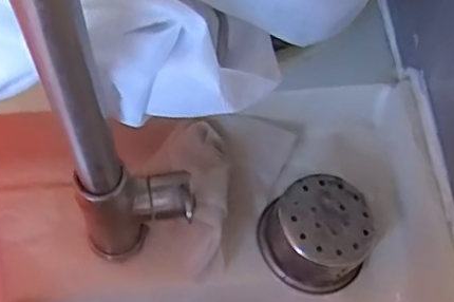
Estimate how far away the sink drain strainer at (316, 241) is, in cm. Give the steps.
Endpoints: (316, 173), (316, 294)
True size ~ 7.9 cm
Size in pixels = 294 - 173 = 121 px
Focal length ~ 610 px
Depth = focal length * true size / size in pixels = 610 * 7.9 / 121 = 39.8 cm
